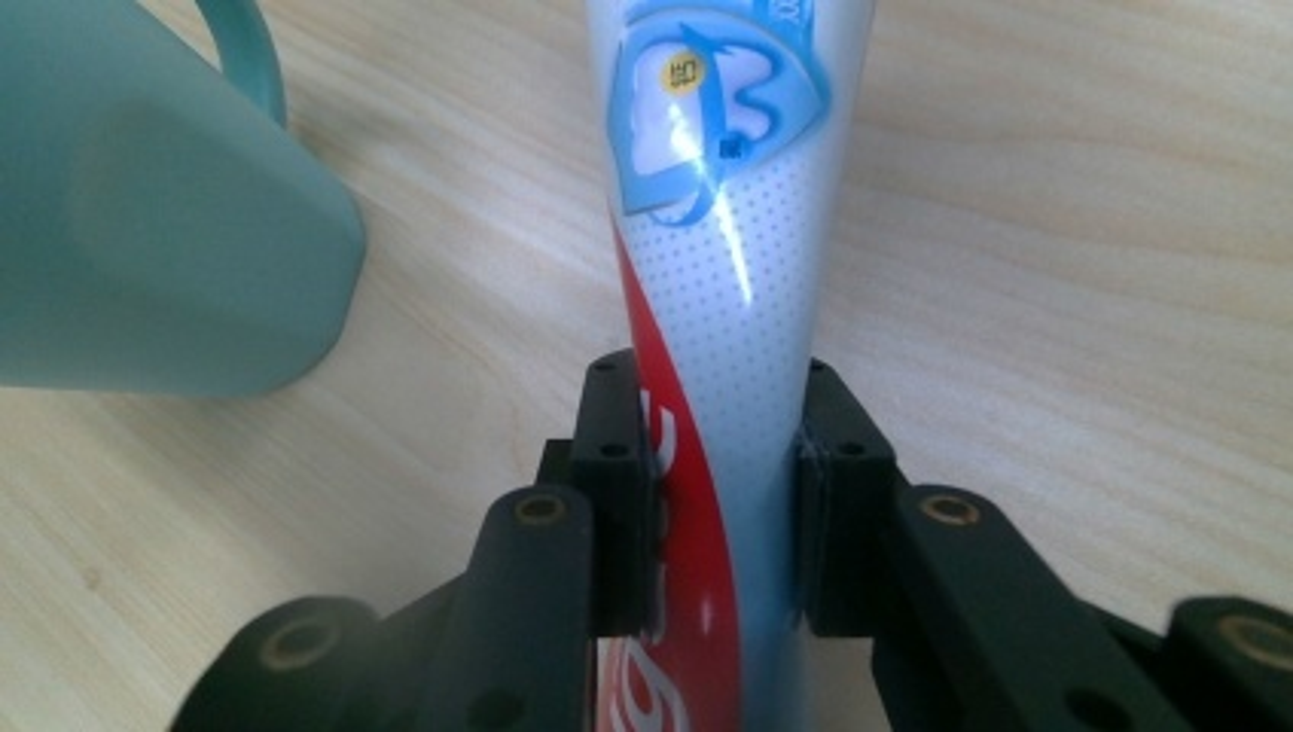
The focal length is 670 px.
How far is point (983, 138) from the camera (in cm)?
15.2
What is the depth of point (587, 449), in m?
0.077
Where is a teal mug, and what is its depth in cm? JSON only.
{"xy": [181, 227], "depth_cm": 12.5}
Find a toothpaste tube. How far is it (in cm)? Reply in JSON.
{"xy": [724, 71], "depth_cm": 7.7}
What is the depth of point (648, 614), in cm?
8.5
